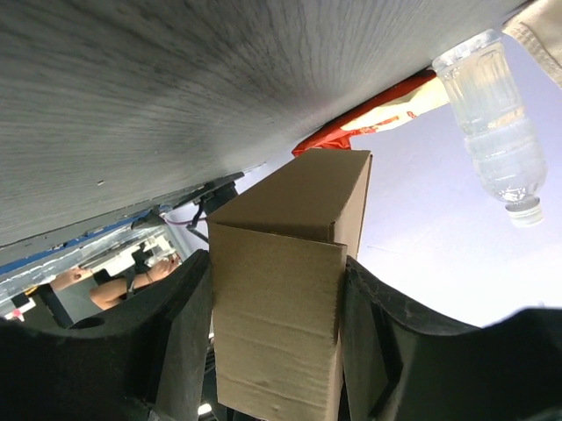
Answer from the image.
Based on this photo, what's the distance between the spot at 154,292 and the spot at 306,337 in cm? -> 6.4 cm
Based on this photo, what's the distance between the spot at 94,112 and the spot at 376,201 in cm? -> 80.2 cm
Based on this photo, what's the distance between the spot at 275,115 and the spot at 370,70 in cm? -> 6.5 cm
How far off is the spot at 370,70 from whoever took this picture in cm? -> 19.9 cm
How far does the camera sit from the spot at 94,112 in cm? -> 6.0 cm
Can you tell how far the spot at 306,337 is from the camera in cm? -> 13.0 cm
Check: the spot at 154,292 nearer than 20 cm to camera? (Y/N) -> Y
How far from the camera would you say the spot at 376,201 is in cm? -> 82.0 cm
